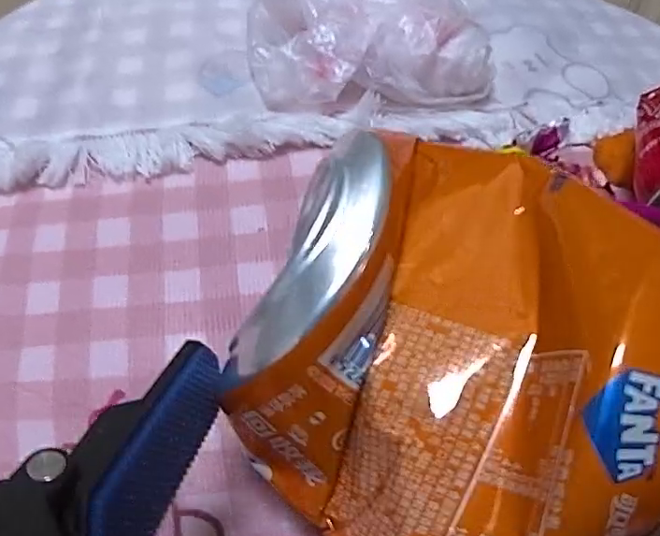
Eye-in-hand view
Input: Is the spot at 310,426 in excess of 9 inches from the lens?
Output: No
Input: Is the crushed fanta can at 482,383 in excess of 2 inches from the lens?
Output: Yes
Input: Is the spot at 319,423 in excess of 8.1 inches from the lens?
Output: No
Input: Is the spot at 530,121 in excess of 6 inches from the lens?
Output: Yes
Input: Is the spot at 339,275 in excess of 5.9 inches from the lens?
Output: No
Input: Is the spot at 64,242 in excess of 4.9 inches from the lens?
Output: Yes
